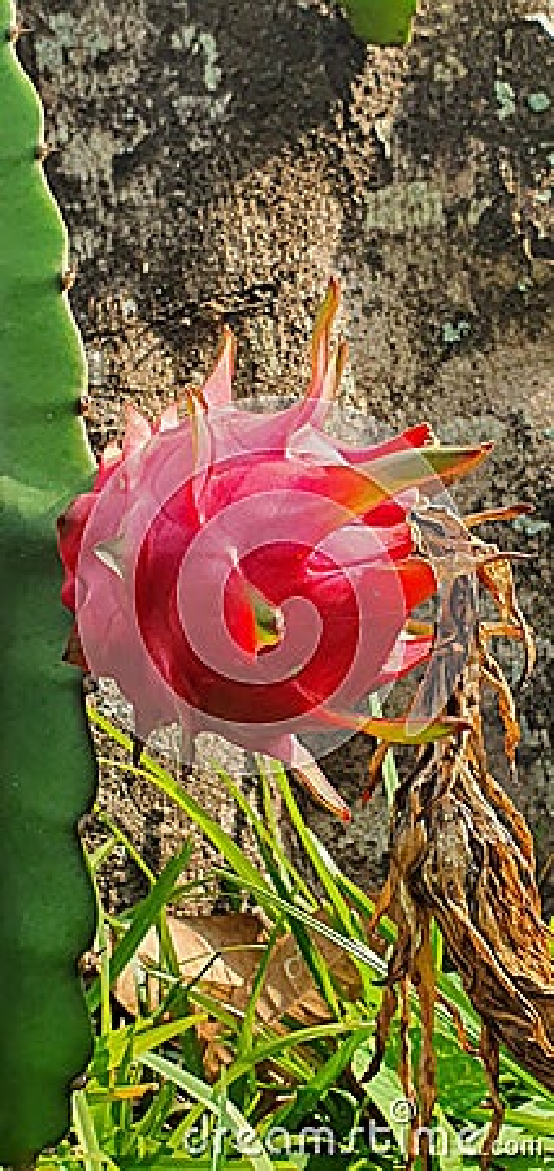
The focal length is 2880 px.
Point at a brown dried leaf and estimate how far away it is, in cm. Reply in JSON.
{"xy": [235, 966], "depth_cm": 91.0}
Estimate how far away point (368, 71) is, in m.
0.955
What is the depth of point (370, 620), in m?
0.548
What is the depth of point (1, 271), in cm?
63.1
